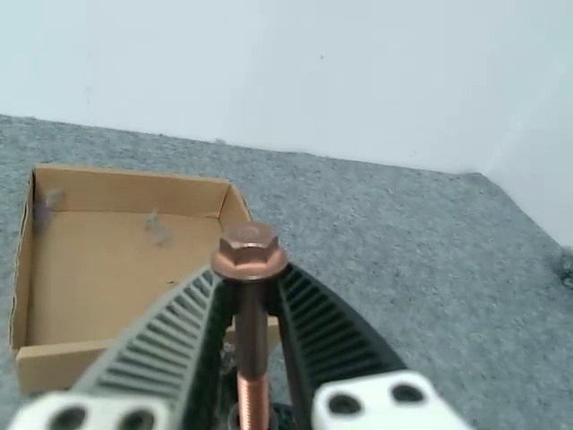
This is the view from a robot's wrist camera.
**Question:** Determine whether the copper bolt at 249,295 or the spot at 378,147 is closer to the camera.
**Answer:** copper bolt at 249,295

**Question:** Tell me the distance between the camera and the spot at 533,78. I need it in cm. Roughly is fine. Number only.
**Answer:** 55

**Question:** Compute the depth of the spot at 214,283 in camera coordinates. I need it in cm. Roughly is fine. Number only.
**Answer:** 11

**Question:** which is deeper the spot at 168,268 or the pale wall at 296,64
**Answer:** pale wall at 296,64

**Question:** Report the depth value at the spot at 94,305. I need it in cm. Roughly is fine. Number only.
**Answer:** 26

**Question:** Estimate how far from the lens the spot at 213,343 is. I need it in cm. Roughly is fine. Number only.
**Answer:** 10

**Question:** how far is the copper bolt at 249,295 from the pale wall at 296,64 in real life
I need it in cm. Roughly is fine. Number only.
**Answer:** 36

